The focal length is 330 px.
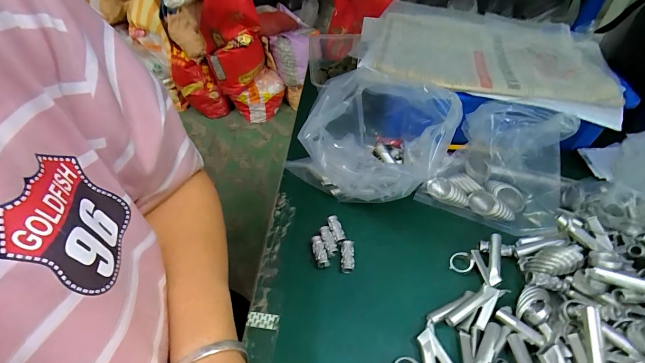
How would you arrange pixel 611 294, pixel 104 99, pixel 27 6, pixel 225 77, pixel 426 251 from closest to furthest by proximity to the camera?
pixel 27 6 < pixel 104 99 < pixel 611 294 < pixel 426 251 < pixel 225 77

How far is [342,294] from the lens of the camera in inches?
12.31

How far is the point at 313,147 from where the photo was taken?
1.156ft

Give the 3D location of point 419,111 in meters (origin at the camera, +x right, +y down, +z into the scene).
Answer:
(0.117, -0.084, 0.390)

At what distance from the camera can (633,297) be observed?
0.25m

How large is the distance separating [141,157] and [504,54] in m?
0.44

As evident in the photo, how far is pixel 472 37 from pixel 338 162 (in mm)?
271

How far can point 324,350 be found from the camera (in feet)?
0.91

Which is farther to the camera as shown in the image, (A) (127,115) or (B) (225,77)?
(B) (225,77)

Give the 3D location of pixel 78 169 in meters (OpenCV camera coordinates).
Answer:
(-0.126, -0.006, 0.169)

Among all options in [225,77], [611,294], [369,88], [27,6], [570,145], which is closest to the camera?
[27,6]

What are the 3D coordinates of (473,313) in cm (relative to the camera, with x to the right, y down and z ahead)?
(13.1, 11.4, 28.2)

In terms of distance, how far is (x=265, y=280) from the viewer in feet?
1.04

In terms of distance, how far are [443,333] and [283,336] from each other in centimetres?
13.9

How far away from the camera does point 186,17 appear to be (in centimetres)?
191.4

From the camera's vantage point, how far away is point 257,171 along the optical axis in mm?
1503

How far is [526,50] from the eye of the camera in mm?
437

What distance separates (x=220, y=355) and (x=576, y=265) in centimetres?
29.1

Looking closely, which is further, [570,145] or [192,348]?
[570,145]

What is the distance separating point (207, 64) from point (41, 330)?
1985 mm

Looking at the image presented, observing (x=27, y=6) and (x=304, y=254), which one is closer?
(x=27, y=6)

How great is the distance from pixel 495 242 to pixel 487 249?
0.035 ft

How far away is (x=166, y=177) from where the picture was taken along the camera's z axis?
0.26m
